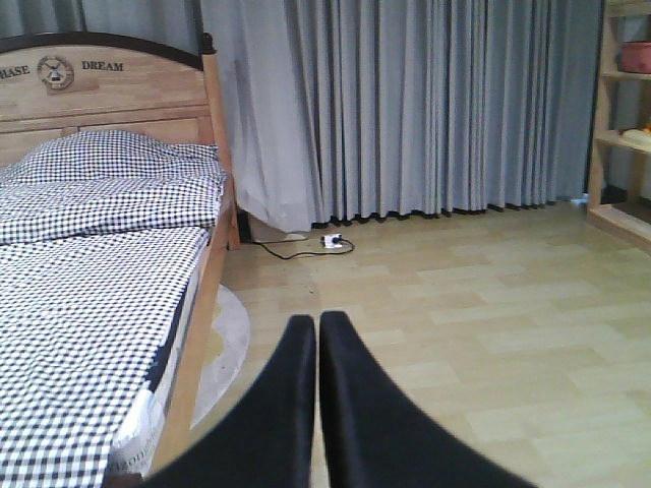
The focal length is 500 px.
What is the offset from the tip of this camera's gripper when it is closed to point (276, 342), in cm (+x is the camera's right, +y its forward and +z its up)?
(-14.5, 175.6, -41.9)

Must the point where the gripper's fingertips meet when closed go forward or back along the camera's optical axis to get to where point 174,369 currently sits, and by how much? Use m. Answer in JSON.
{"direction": "forward", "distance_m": 0.943}

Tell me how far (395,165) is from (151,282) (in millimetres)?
1951

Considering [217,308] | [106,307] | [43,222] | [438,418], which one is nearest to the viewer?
[106,307]

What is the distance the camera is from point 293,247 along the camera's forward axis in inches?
108.05

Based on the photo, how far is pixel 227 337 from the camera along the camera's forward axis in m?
1.90

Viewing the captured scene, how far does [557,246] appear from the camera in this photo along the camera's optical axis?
255.2cm

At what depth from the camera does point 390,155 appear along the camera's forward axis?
2.94 metres

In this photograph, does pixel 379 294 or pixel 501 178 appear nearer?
pixel 379 294

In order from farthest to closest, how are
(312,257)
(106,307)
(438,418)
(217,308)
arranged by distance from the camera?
(312,257) > (217,308) > (438,418) > (106,307)

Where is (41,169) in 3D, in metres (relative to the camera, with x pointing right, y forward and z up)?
(-1.173, 2.175, 0.225)

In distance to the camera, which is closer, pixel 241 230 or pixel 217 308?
pixel 217 308

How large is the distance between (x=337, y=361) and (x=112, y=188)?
192.7 cm

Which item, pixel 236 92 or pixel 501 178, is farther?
pixel 501 178

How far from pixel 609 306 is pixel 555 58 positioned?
1.52 metres

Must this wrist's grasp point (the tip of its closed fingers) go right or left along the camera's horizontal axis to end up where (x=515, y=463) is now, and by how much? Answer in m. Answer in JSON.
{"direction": "right", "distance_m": 0.476}

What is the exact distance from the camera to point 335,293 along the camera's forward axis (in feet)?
7.28

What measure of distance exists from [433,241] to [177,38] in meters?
1.68

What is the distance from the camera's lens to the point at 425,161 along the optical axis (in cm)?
293.6

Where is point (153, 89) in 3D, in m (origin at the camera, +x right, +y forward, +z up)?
(-0.788, 2.466, 0.642)

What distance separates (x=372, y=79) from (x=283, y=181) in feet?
2.46

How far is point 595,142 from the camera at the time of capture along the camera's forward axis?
2756 millimetres

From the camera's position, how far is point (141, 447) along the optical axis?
803 mm

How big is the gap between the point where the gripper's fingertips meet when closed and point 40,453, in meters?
0.83

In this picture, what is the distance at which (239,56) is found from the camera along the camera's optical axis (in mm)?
2560

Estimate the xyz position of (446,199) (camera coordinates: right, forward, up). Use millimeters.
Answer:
(782, 3020, 131)

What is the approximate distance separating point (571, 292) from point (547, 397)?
0.73 m
